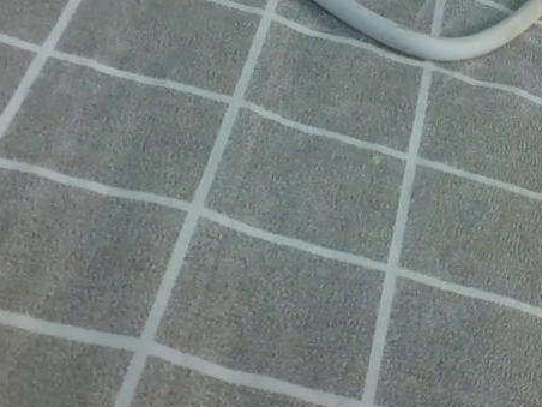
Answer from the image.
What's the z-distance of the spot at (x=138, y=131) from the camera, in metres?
0.256 m
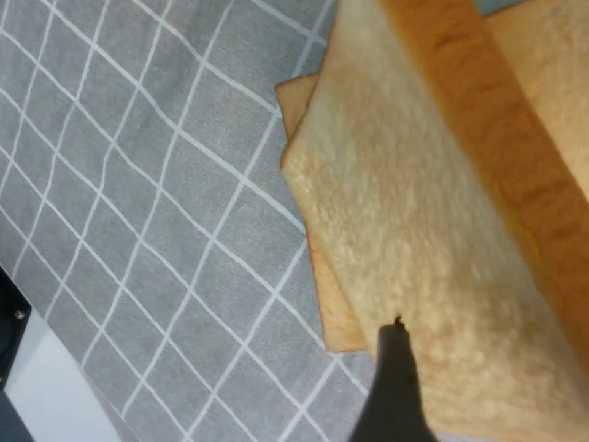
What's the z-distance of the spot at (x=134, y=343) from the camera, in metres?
0.371 m
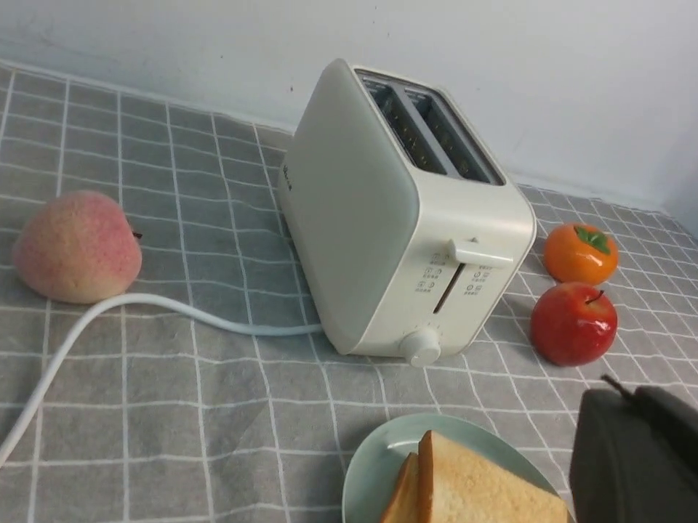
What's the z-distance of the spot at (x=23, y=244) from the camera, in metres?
0.419 m
